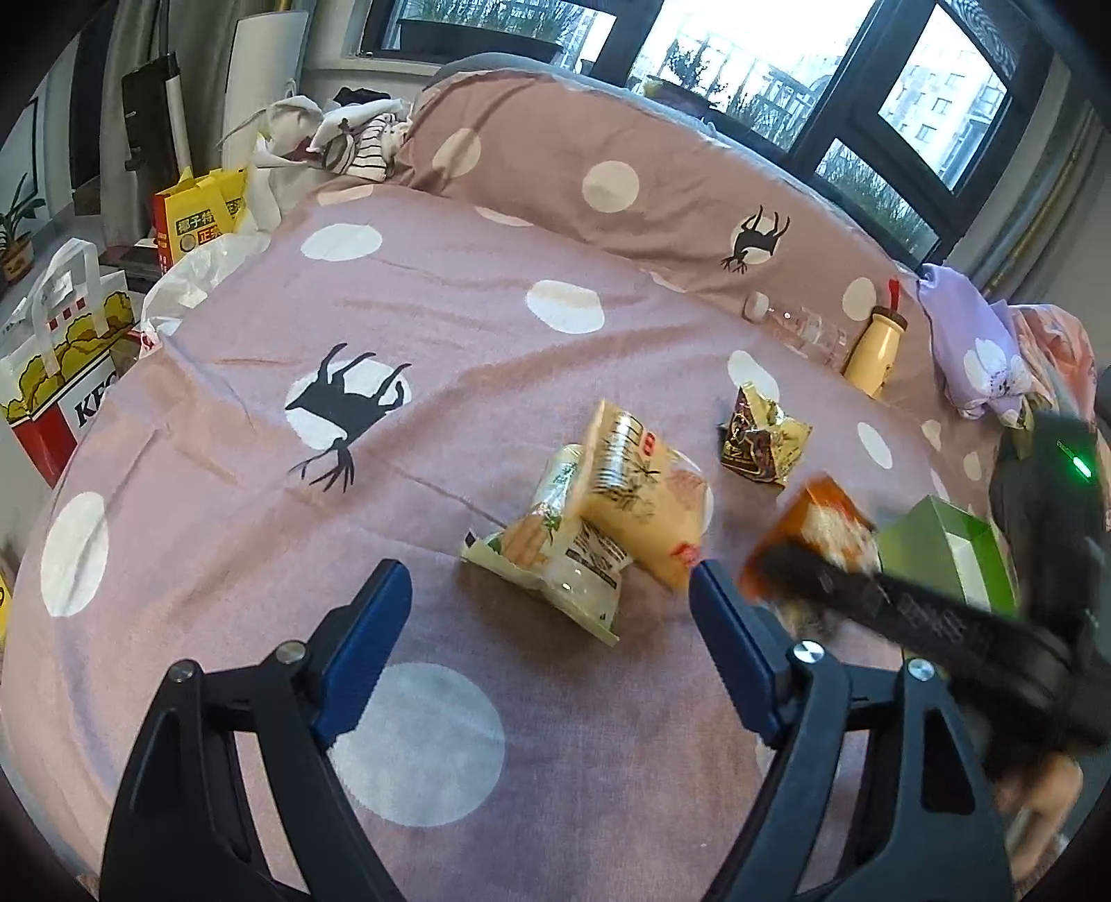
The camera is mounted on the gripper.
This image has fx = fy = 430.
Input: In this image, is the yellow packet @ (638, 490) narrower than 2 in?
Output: No
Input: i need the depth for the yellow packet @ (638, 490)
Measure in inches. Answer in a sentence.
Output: It's roughly 7.7 in from the lens.
